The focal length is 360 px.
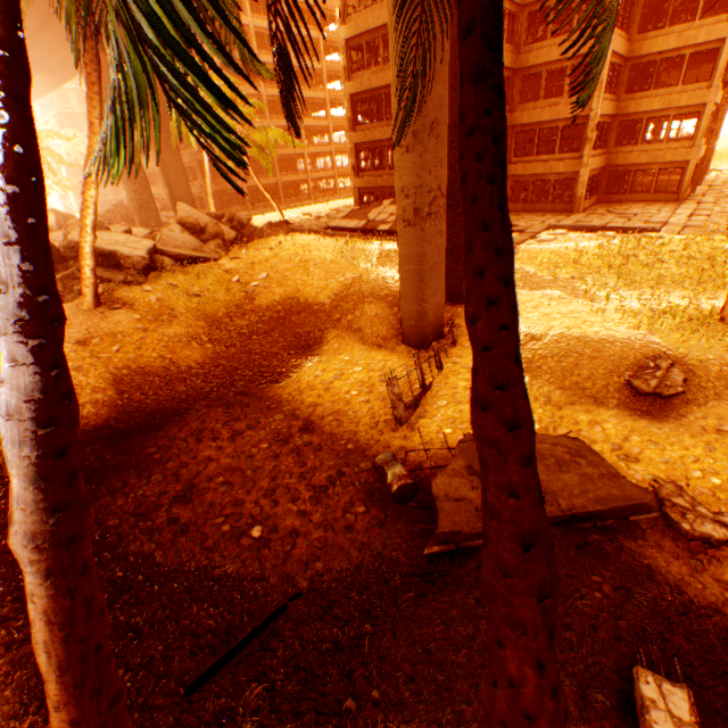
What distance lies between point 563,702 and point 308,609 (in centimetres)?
412

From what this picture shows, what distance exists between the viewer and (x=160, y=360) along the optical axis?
11.5 meters

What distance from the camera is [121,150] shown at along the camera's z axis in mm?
2777

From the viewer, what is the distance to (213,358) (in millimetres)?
12469

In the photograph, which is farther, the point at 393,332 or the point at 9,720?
the point at 393,332

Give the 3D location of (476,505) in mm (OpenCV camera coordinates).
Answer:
(1787, 2258, 5805)

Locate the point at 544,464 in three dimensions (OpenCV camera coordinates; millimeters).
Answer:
(3436, 1919, 6938)

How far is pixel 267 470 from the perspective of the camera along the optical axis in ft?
27.5

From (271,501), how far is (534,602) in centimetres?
625

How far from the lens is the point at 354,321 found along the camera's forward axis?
599 inches

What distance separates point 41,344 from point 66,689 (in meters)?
2.33

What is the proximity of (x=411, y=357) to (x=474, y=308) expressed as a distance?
35.5 feet

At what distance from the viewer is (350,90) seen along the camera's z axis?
25703 millimetres

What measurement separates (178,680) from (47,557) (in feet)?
11.4

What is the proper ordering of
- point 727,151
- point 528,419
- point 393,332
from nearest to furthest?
point 528,419
point 393,332
point 727,151

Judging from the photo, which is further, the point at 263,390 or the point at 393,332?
the point at 393,332

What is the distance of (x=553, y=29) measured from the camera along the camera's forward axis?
2758 centimetres

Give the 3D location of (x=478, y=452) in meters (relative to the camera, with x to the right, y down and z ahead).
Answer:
(0.74, 0.57, 2.35)

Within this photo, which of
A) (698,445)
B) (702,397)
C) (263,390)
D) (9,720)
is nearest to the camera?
(9,720)

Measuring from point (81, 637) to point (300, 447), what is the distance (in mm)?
6720

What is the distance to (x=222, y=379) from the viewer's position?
39.6 ft

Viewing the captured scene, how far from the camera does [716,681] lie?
13.4 feet
